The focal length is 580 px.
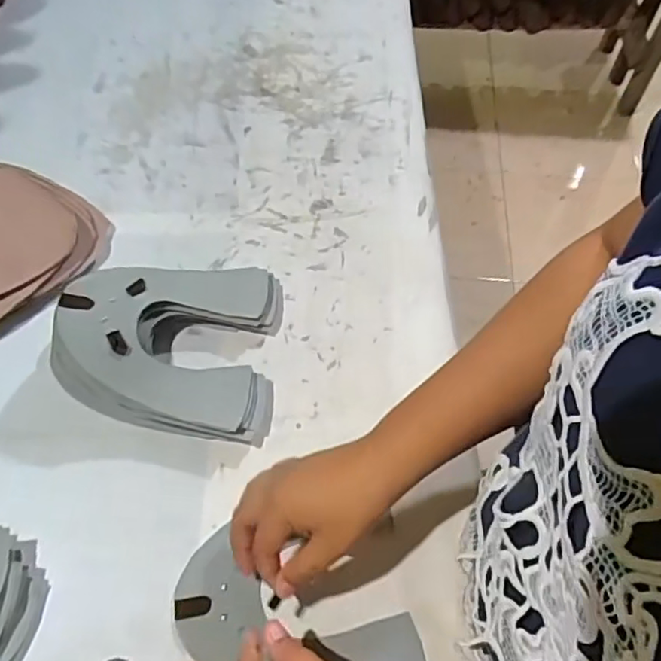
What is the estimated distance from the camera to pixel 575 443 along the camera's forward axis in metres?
0.209

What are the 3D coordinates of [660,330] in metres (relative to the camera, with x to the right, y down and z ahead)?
(0.105, 0.000, 0.185)

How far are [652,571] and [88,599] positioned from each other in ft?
1.257

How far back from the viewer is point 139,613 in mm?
415

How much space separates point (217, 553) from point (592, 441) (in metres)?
0.317

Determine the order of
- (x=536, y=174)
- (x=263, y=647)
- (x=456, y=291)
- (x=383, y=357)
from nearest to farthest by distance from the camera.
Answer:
(x=263, y=647), (x=383, y=357), (x=456, y=291), (x=536, y=174)

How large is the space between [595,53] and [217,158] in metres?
1.872

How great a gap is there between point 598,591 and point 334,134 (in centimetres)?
59.2

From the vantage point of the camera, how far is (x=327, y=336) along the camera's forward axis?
1.747ft

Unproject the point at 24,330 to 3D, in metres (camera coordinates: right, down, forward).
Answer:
(-0.275, 0.000, 0.524)

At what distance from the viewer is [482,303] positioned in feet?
5.196

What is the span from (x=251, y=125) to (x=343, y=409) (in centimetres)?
38.4

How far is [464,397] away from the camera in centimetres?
36.4

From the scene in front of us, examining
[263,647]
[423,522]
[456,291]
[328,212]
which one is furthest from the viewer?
[456,291]

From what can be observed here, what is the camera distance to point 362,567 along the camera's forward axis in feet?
1.397

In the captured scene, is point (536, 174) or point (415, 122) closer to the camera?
point (415, 122)

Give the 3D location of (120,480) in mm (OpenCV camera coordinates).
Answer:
(-165, 118, 460)

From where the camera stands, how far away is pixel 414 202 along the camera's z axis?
2.022 feet

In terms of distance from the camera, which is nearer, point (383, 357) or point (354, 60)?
point (383, 357)

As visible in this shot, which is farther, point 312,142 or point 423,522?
point 312,142

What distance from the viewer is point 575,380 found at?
0.216 metres

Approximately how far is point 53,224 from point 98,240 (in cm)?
4.3

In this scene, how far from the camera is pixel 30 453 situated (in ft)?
1.551
